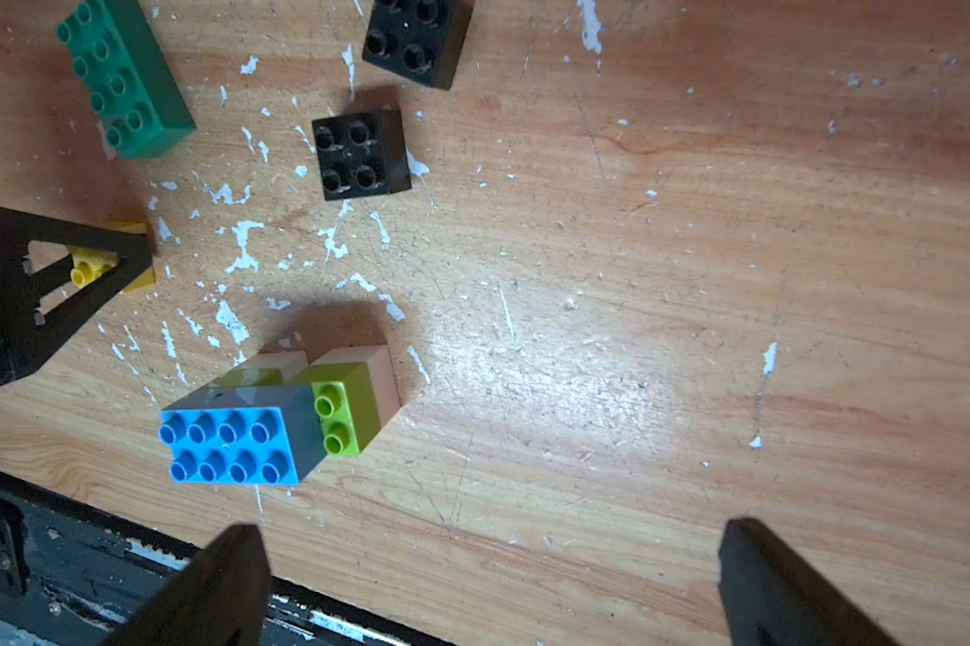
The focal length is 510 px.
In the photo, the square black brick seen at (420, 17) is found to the left of the gripper.
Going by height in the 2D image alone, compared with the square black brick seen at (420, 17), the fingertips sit lower.
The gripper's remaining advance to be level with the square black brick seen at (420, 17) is 13.8 centimetres.
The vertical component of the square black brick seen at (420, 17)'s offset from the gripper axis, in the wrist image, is 8.0 centimetres up.
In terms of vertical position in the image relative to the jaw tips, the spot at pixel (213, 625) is further down.
